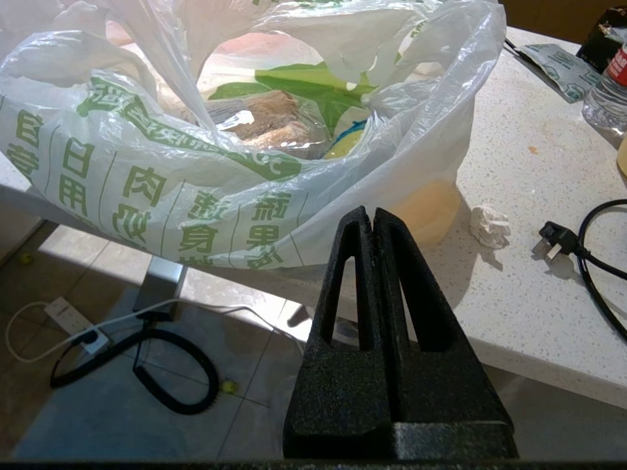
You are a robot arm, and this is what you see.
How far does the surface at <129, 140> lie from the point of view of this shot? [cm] About 30.4 centimetres
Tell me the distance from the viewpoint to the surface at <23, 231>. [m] About 1.289 metres
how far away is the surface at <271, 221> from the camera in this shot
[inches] About 12.7 inches
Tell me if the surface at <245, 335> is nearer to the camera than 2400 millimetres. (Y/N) Y
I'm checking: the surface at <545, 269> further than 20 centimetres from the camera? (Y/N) Y
